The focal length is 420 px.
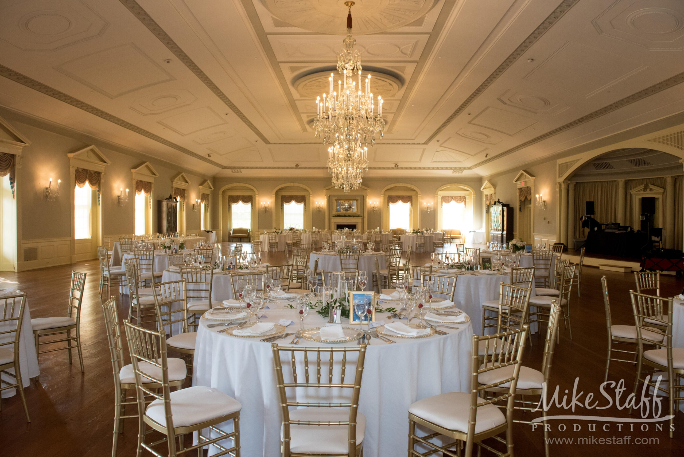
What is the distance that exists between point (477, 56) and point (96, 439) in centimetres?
866

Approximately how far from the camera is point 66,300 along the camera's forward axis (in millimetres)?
7020

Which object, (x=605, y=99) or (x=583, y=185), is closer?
(x=605, y=99)

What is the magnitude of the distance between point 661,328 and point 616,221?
14704mm

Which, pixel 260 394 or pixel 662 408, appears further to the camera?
pixel 662 408

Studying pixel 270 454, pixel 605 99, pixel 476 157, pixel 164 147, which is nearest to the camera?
pixel 270 454

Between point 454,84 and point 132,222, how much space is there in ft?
38.1

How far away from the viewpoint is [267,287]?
3.73 metres

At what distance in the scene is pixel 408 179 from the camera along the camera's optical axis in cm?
2298

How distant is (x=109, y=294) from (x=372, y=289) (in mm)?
4304

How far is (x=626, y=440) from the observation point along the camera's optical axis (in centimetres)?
288

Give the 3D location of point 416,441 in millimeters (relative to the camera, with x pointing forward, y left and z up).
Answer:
(2408, -426, -1217)

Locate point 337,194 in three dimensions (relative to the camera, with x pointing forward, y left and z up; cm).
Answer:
(2319, 23, 185)

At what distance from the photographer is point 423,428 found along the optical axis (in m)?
2.54

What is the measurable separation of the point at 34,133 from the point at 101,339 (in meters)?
8.35

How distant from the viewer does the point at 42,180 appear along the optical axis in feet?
36.1

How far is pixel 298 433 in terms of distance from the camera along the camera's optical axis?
200cm

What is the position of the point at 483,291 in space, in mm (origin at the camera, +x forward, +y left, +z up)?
(5266, -1762, -780)

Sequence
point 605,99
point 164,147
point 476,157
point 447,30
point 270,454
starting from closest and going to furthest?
point 270,454 < point 447,30 < point 605,99 < point 164,147 < point 476,157

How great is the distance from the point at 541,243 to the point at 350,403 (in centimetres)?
1367

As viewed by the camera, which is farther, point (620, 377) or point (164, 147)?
point (164, 147)

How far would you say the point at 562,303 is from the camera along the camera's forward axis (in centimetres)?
512

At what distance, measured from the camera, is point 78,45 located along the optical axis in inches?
302
